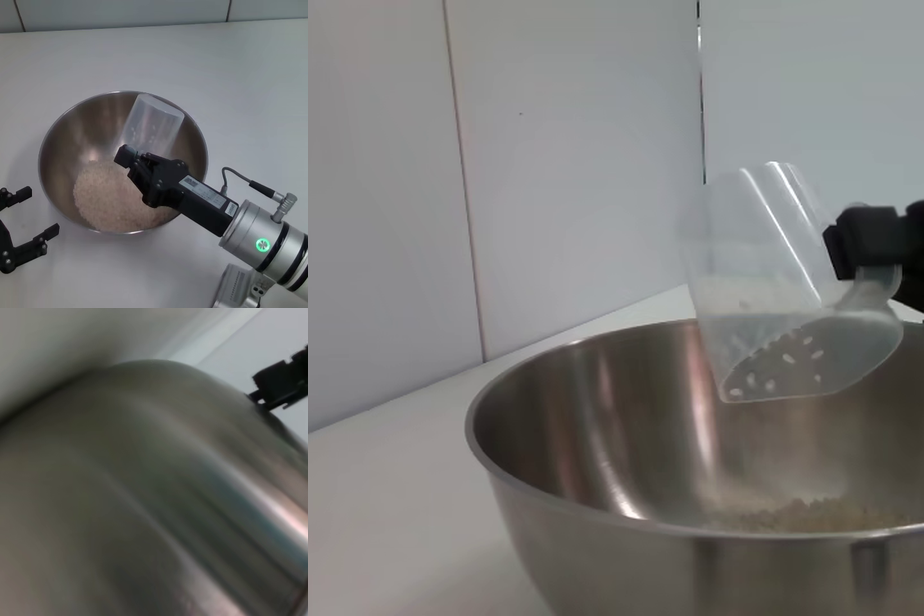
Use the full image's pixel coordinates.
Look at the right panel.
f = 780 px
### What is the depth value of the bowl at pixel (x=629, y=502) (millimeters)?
It's about 380 mm away.

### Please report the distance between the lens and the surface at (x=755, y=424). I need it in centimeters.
40.2 cm from the camera.

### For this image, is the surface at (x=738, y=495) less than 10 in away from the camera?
no

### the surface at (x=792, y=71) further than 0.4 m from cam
yes

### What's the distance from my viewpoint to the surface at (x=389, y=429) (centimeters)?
That's 53.8 cm.

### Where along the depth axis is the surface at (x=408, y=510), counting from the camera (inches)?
Depth: 16.4 in.

